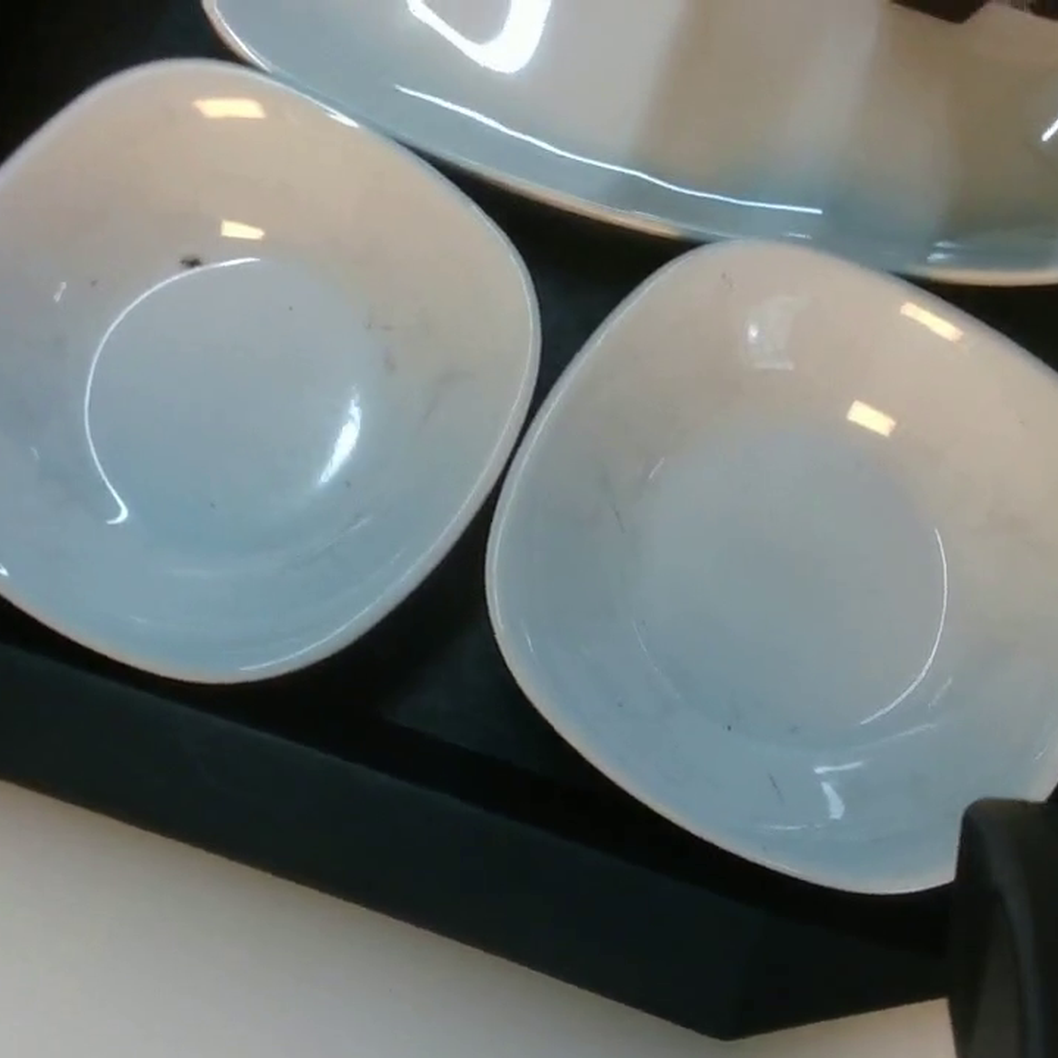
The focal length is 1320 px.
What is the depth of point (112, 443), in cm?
29.4
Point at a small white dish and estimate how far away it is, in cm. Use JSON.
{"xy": [204, 362], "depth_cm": 30.1}
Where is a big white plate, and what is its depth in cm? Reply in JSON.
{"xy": [961, 152], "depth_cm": 32.2}
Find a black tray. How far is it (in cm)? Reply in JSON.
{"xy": [373, 773], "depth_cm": 25.9}
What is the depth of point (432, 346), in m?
0.297
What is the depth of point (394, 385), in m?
0.300
